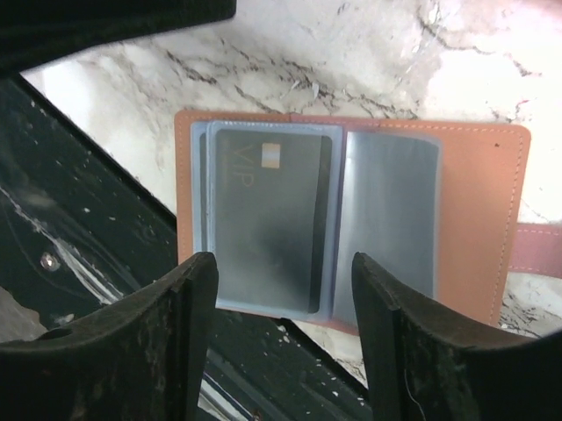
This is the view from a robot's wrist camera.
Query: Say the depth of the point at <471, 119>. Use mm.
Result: 156
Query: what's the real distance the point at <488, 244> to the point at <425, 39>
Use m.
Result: 0.09
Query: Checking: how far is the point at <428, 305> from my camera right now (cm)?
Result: 9
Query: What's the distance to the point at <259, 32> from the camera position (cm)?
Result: 18
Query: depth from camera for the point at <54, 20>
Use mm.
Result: 64
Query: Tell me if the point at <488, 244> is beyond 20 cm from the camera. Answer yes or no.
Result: no
